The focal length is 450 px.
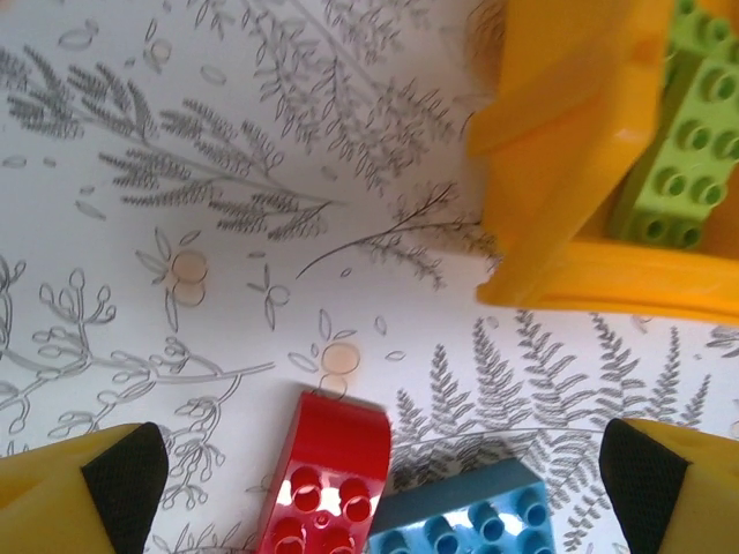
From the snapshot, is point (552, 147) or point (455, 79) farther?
point (455, 79)

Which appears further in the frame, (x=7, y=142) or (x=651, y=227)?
(x=651, y=227)

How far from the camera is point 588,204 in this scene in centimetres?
9.8

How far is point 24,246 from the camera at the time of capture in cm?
13.3

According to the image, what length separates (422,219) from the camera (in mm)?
160

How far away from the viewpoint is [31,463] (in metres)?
0.073

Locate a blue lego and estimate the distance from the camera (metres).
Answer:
[462, 513], 0.148 metres

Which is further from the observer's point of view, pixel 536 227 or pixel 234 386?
pixel 234 386

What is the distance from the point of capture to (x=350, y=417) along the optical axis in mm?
149

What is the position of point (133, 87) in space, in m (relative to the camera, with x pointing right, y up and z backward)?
(-0.074, 0.059, -0.138)

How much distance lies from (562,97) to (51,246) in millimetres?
149

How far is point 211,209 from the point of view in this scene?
0.144 m

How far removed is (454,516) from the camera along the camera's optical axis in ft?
0.485

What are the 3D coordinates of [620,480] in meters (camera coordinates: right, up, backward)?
(0.048, -0.040, -0.087)

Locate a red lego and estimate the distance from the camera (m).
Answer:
(328,473), 0.137 m

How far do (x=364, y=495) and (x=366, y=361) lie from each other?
1.68 inches

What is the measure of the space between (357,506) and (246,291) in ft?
0.251

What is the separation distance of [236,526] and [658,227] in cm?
18.1

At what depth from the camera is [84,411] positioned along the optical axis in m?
0.138
